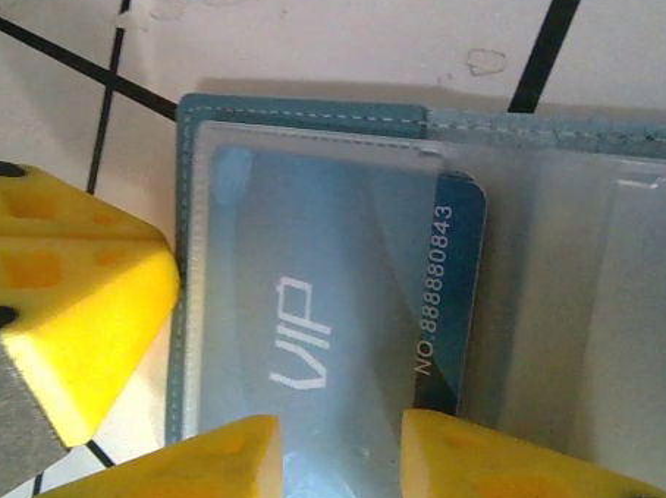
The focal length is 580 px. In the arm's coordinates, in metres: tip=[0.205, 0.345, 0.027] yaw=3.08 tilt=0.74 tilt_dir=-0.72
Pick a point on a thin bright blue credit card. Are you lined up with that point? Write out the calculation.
Thin bright blue credit card: at (342, 268)
Where the gripper would land if lowered vertically: (365, 428)
Error right in the picture: about -0.004 m
Error up in the picture: about 0.028 m
Picture right, in the arm's axes = (cos(yaw), sin(yaw)) = (cos(3.08), sin(3.08)) = (-0.998, 0.062)
Picture up, in the arm's axes = (-sin(yaw), cos(yaw)) = (-0.062, -0.998)
Move = error right * picture right + error up * picture up = -0.004 * (-0.998, 0.062) + 0.028 * (-0.062, -0.998) = (0.002, -0.028) m
Goal = tip + move = (0.205, 0.345) + (0.002, -0.028) = (0.207, 0.317) m
Length of the move = sqrt(0.002^2 + (-0.028)^2) = 0.028 m
Lined up (within 0.02 m)? 0.028 >= 0.02, so no
